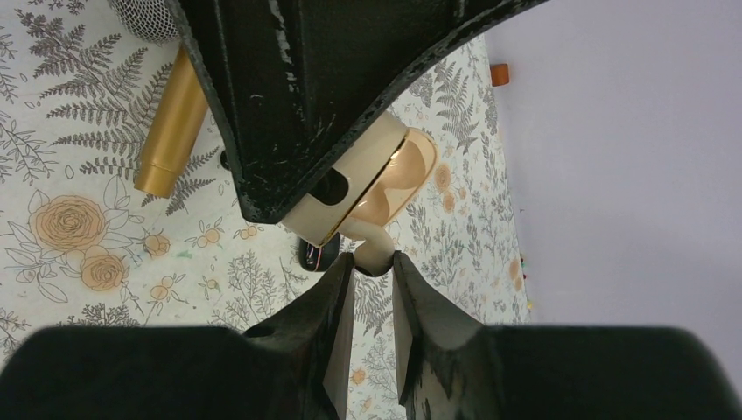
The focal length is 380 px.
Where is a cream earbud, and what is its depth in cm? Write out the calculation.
Location: (374, 253)
Endpoints: (357, 219), (383, 273)
Span in pixels = √((383 − 357)² + (273 − 219)²) = 60 px
True span ≈ 2.3 cm
Depth = focal length × true span / span in pixels = 380 × 2.3 / 60 = 14.6 cm
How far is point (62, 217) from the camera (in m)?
0.258
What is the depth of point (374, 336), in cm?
47.8
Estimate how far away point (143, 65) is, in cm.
28.4
